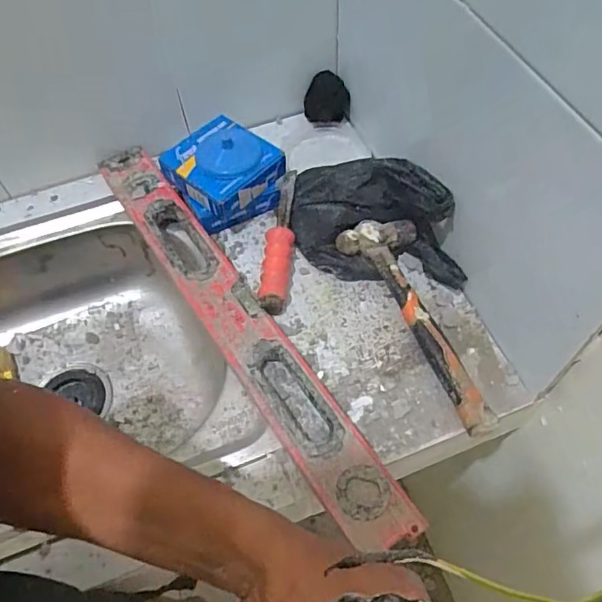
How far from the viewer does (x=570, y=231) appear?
736 mm

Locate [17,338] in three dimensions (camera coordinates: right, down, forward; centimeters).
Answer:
(-38.9, 5.1, 72.5)

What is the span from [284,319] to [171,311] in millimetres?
228

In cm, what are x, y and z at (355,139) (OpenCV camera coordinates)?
(7.6, -22.6, 74.2)

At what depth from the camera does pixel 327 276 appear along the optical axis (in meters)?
0.610

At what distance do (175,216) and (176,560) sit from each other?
439 millimetres

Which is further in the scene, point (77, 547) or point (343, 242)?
point (343, 242)

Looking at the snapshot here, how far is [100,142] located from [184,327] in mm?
308

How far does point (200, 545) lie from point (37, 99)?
0.626 metres

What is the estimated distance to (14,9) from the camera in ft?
1.807

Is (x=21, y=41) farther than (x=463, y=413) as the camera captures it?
Yes

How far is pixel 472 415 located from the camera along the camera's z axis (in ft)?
1.617

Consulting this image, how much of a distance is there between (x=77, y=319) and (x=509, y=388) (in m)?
0.568

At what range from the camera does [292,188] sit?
668 mm

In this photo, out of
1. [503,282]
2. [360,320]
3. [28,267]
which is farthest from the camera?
[503,282]

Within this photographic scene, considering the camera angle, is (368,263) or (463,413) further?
(368,263)

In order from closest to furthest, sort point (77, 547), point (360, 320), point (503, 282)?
point (77, 547), point (360, 320), point (503, 282)

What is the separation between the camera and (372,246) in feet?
1.923

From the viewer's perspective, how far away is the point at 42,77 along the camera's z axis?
657 millimetres

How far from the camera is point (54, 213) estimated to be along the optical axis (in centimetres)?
68.2

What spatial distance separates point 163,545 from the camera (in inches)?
12.25

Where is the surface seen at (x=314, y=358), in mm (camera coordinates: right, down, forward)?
(15, 61, 559)

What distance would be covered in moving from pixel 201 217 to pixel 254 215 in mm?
70
